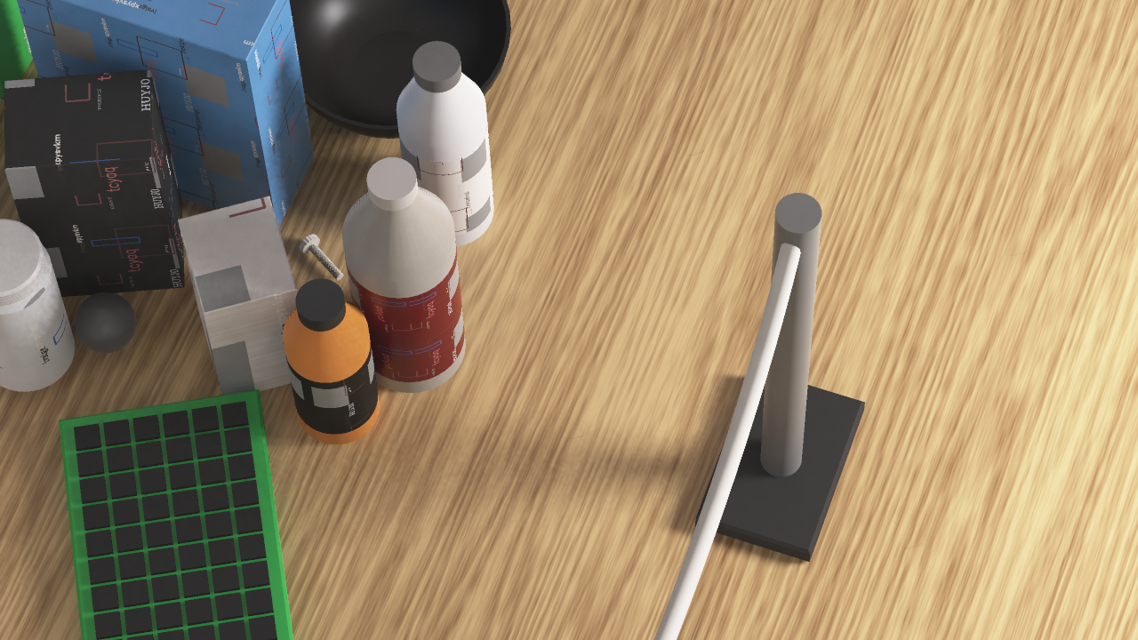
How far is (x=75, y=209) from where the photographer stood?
226.9 centimetres

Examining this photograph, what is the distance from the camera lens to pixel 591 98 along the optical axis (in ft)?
7.981

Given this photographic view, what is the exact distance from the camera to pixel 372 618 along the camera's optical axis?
88.68 inches

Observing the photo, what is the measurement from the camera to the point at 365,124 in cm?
236.2

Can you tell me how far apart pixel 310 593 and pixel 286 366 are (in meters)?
0.152

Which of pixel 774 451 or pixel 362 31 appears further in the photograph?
pixel 362 31

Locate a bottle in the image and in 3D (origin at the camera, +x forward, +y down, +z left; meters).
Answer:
(448, 138), at (2.264, -0.115, 0.076)

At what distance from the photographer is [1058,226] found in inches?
93.61

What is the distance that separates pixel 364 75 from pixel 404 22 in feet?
0.161

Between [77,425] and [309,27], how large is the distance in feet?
1.077

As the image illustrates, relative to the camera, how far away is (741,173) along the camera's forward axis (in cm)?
240.2

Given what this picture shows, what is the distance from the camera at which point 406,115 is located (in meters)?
2.266

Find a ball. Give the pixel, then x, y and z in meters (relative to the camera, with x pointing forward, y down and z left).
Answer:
[105,322], at (2.315, 0.001, 0.299)

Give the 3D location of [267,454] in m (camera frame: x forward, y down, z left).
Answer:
(2.295, 0.086, 0.193)

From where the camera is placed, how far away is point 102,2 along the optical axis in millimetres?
2227

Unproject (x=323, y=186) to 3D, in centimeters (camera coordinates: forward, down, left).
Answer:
(240.4, -9.0, 16.5)

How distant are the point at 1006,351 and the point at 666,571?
0.890 feet

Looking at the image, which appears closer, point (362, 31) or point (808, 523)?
point (808, 523)

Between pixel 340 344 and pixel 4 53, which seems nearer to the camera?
pixel 340 344
